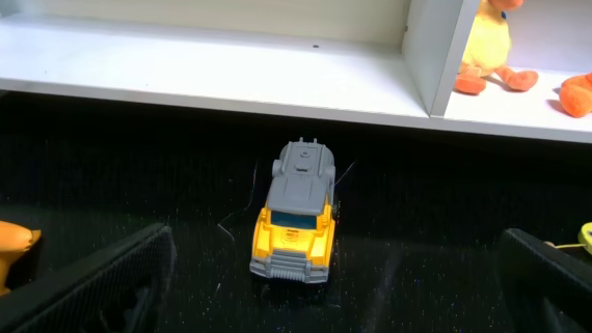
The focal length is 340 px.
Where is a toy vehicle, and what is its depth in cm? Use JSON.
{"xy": [295, 227], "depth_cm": 24.9}
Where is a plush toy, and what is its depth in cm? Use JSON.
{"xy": [489, 40], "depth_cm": 34.1}
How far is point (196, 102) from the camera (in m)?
0.297
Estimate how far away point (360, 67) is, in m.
0.377
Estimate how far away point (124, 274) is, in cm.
7.8
